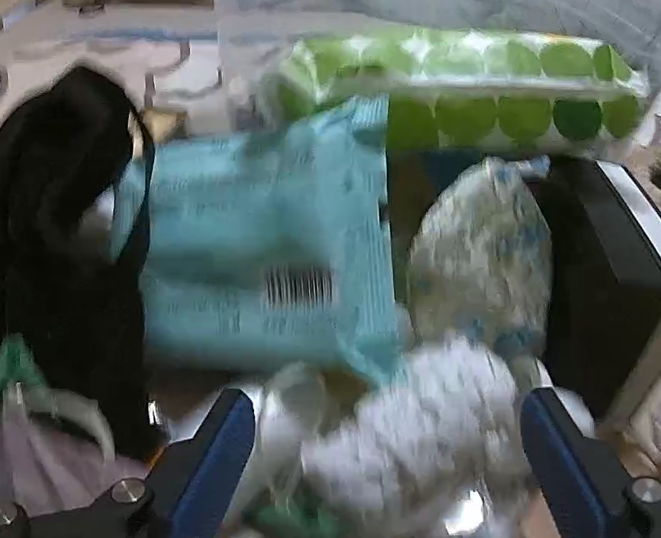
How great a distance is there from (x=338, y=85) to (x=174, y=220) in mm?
84

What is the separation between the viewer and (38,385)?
0.14m

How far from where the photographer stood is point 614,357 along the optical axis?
6.49 inches

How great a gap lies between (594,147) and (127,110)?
0.22 m

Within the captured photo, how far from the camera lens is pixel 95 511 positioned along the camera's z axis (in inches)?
2.76

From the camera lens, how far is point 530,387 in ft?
0.53

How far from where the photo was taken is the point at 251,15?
25.3 cm

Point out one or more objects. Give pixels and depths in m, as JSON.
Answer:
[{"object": "teal packet", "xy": [266, 241], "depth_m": 0.162}, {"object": "black cloth", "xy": [45, 226], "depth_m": 0.169}, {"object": "fluffy white-grey cloth", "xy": [427, 425], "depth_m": 0.144}, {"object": "black-and-white box", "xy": [617, 272], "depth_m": 0.148}, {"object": "green-dotted pouch", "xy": [465, 89], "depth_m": 0.174}]

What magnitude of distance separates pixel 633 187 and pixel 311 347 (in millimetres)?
180

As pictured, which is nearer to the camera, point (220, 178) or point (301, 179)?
point (301, 179)

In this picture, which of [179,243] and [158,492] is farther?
[179,243]

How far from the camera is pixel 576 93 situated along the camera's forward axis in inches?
6.83

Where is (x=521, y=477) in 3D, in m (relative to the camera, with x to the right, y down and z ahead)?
(0.074, 0.083, 0.162)

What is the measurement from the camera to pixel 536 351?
190 millimetres

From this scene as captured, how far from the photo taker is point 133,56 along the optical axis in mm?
471

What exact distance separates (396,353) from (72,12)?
87.6 centimetres

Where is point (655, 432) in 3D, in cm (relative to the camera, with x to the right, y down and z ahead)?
(16.8, 8.7, 19.2)

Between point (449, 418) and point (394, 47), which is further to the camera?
point (394, 47)
